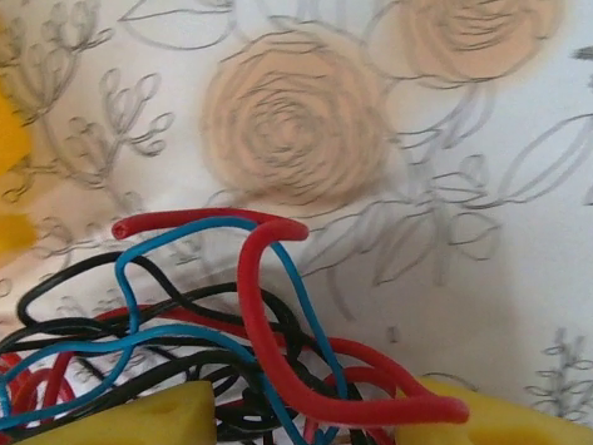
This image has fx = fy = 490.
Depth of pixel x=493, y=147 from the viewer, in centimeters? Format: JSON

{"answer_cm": 8.9}

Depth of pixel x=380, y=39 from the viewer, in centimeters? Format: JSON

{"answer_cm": 9.2}

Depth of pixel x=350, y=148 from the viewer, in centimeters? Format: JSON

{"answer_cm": 9.7}

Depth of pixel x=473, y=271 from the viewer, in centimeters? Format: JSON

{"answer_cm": 9.4}

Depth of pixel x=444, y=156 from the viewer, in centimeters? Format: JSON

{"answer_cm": 9.2}

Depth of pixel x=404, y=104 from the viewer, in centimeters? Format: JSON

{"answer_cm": 9.3}

